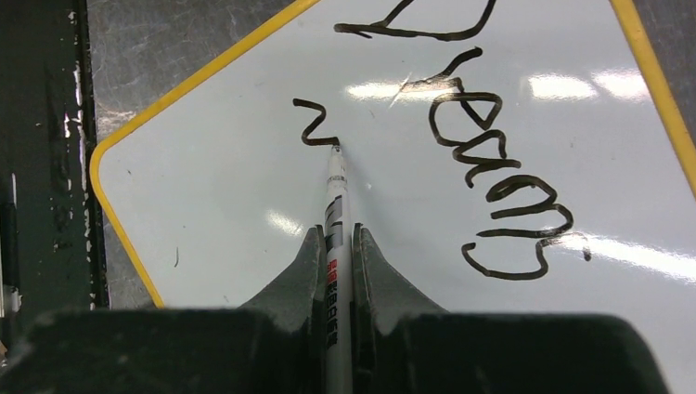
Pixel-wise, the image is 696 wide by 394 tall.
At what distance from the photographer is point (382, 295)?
0.271 ft

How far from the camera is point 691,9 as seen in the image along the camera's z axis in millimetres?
462

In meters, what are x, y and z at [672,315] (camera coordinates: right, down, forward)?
(0.134, 0.049, 0.165)

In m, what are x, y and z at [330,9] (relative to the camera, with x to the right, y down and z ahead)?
(-0.008, -0.083, 0.177)

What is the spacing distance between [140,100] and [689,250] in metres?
0.316

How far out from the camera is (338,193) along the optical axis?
0.157 m

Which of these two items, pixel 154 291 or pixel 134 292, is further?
pixel 134 292

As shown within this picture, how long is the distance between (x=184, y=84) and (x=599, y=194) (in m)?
0.201

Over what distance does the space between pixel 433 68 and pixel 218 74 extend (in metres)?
0.107

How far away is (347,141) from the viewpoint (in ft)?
0.621

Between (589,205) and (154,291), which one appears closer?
(589,205)

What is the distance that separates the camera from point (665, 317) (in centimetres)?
16.6

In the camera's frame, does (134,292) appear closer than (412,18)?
No

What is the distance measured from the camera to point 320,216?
0.203m

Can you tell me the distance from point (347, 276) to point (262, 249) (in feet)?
0.413

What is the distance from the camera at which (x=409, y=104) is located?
0.177m

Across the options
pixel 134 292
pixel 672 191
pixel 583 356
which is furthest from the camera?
pixel 134 292

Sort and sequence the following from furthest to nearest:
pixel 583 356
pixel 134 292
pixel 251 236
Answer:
pixel 134 292 → pixel 251 236 → pixel 583 356

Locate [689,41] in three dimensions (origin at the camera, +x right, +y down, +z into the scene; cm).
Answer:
(39.5, -18.0, 45.7)

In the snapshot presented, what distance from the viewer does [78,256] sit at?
0.258 m

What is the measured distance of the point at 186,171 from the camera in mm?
221

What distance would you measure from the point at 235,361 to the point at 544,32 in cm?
16.8

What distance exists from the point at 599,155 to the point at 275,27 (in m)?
0.150
